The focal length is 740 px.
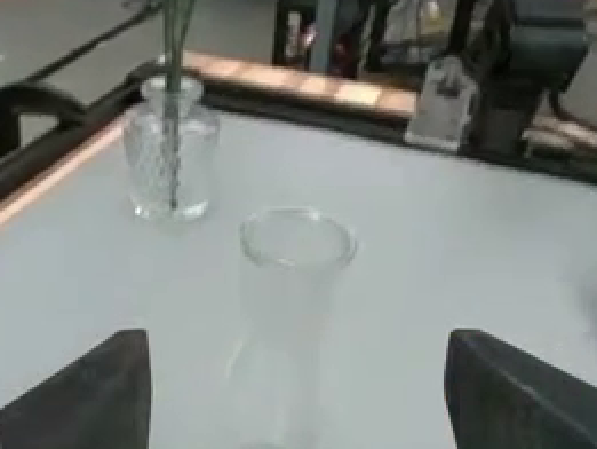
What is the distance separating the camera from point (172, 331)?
46.1 cm

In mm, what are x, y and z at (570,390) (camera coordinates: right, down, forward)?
(30, 19, 86)

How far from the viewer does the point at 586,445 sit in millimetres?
74

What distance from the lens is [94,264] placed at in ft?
1.679

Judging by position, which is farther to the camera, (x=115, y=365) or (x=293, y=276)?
(x=293, y=276)

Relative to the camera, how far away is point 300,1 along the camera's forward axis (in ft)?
9.138

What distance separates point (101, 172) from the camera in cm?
62.6

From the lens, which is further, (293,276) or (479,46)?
(479,46)

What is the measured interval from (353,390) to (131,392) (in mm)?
357

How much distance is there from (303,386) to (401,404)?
122 millimetres

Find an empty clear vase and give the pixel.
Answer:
[277,369]

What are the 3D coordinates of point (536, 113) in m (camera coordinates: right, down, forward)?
(0.230, -0.108, 0.749)

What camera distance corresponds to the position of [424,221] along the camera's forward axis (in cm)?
61.2

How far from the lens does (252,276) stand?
0.288 meters

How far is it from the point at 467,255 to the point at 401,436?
0.204 metres

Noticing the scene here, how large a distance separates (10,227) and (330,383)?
27.0cm

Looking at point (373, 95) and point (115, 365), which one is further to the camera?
point (373, 95)

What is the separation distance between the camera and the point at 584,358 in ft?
1.588
